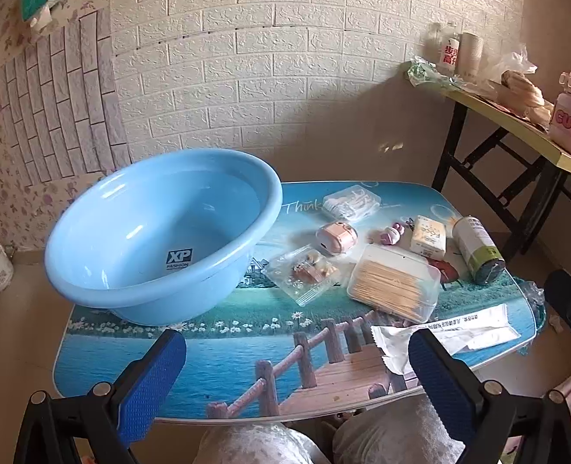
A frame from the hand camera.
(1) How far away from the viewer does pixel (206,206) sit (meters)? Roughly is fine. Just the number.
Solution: 0.36
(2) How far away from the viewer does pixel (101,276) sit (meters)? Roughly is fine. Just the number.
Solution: 0.25
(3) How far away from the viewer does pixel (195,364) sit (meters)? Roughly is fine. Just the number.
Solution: 0.21
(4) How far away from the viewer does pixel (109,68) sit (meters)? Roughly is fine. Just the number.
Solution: 0.58
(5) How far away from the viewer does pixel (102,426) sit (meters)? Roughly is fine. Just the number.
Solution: 0.04
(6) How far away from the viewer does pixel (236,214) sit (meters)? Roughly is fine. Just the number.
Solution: 0.33
